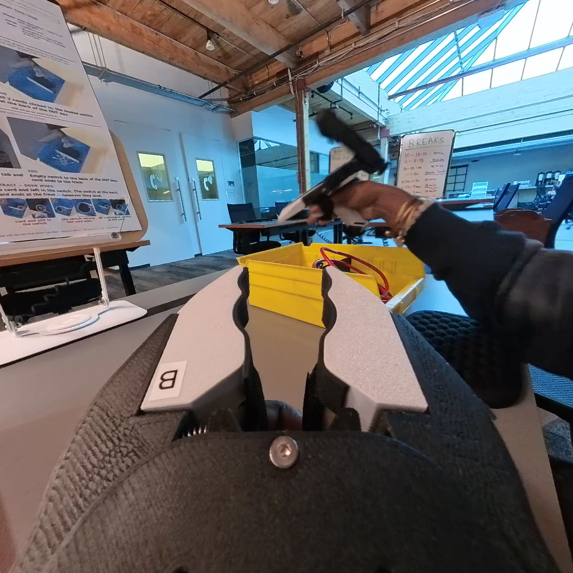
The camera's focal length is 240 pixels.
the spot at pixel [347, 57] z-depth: 372 cm.
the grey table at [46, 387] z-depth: 29 cm.
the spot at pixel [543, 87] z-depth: 447 cm.
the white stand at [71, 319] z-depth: 46 cm.
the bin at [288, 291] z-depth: 41 cm.
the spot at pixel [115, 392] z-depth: 6 cm.
